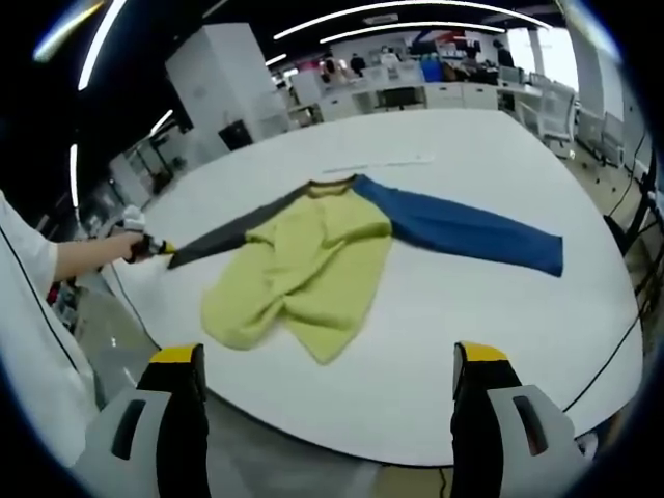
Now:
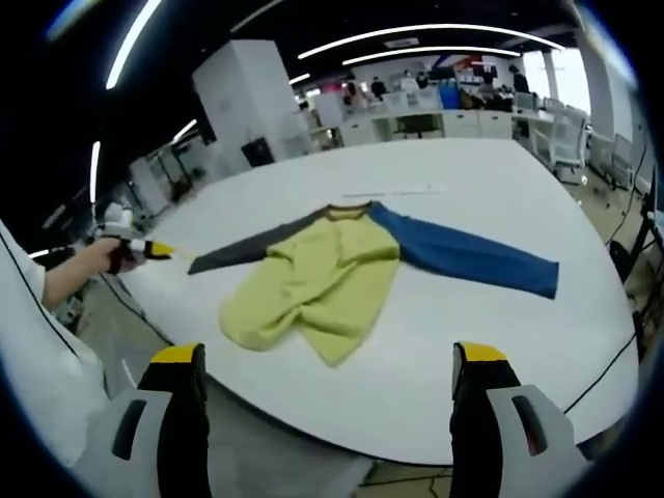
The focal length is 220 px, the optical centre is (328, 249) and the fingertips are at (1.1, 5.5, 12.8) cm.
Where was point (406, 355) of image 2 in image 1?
[404, 346]
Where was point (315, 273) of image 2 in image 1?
[299, 257]
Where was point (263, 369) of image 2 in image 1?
[249, 370]
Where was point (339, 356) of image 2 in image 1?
[330, 351]
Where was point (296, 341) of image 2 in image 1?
[282, 337]
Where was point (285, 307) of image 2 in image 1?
[268, 299]
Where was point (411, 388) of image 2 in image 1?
[411, 383]
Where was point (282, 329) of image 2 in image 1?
[266, 324]
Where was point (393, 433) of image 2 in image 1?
[394, 434]
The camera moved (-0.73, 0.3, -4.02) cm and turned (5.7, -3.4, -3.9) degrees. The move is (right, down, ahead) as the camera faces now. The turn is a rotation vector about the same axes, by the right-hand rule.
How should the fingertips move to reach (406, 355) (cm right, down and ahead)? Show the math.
Same point in image 1: (404, 346)
Lens distortion: too large to triangulate
Depth ≈ 24.6 cm
Right of the camera ≈ 10.0 cm
Down from the camera ≈ 13.5 cm
From the fingertips = (right, down, depth) - fingertips = (10.0, 13.5, 24.6) - (1.1, 5.5, 12.8) = (8.9, 8.0, 11.8) cm
Between the fingers? no
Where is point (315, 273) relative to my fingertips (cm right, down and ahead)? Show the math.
Same point in image 1: (299, 257)
Lens distortion: small
Corrected for the turn = (299, 257) rotated by (-5.7, 3.4, 3.9) degrees = (311, 277)
Disparity in x = 311 - 315 = -4 px, too small to triangulate
Depth ≈ 38.8 cm
Right of the camera = (x - centre x) · depth / focal length = (315 - 328) · 38.8 / 220 = -2.3 cm
Down from the camera = (y - centre y) · depth / focal length = (273 - 249) · 38.8 / 220 = 4.2 cm
From the fingertips = (right, down, depth) - fingertips = (-2.3, 4.2, 38.8) - (1.1, 5.5, 12.8) = (-3.4, -1.3, 26.0) cm
Between the fingers? no
